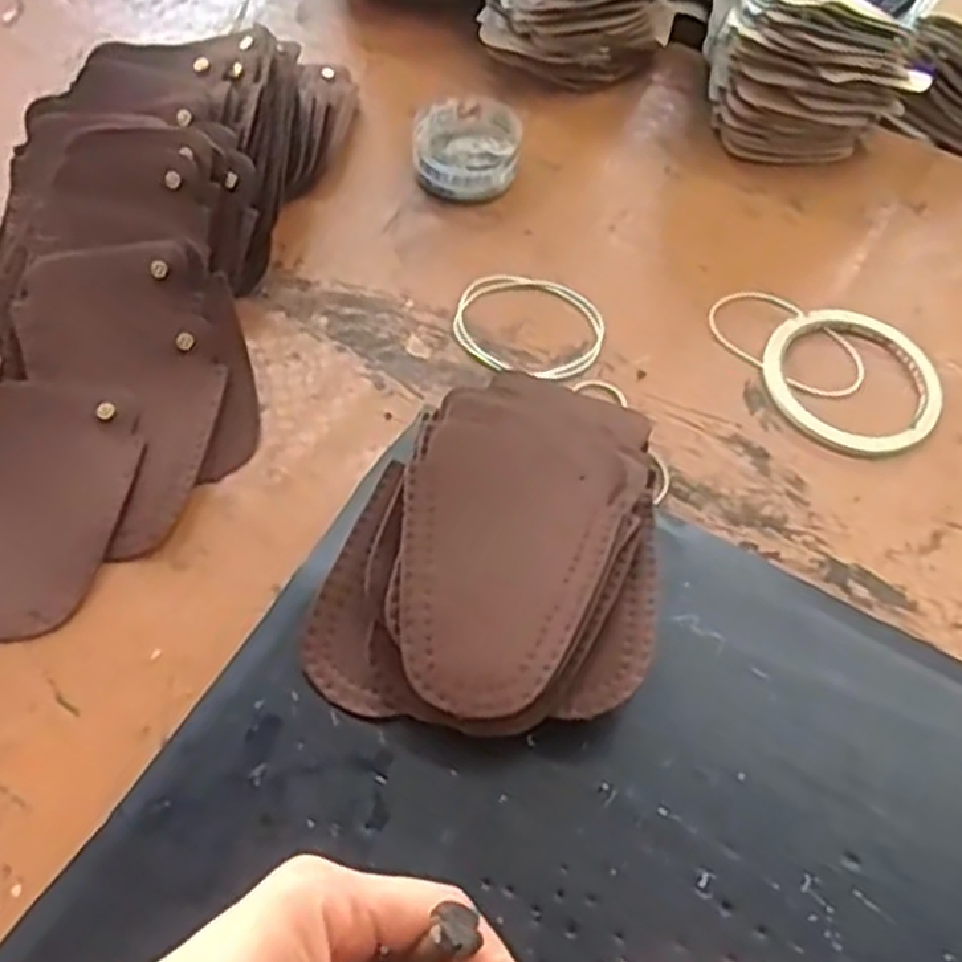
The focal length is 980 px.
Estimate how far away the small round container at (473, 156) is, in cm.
59.4
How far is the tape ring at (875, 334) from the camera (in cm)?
52.8
